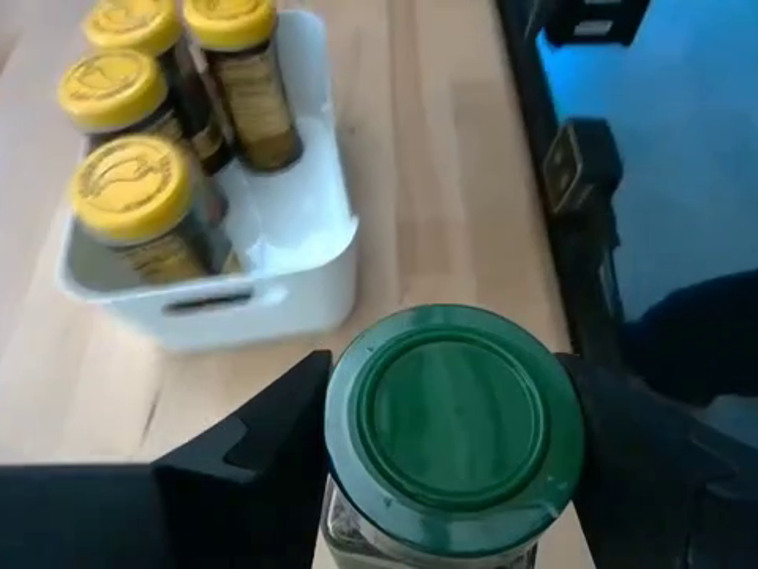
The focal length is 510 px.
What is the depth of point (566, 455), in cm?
8.3
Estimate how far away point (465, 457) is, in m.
0.083
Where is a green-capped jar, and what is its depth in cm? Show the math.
Position in the image: (457, 429)
Edges: (326, 433), (583, 439)
Apparent size = √((583 - 326)² + (439 - 433)²) = 257 px
True size ≈ 4.3 cm
Distance = focal length · true size / apparent size = 510 · 4.3 / 257 = 8.5 cm
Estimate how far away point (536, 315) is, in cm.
30.6
